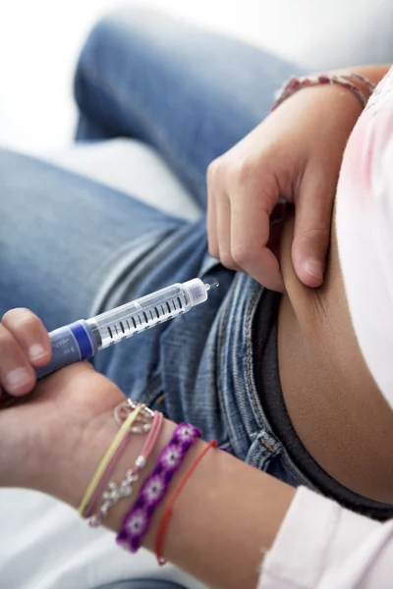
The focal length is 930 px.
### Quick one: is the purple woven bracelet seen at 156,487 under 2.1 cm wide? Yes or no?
yes

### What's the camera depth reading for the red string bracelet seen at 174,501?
Around 37.5 cm.

